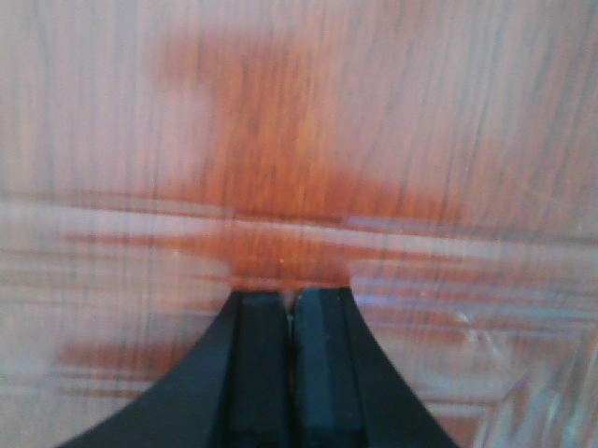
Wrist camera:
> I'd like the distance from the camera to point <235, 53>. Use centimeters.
about 10.3 cm
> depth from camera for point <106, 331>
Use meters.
about 0.122 m
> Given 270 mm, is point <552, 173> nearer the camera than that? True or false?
true
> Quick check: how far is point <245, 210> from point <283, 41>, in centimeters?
about 4.0 cm
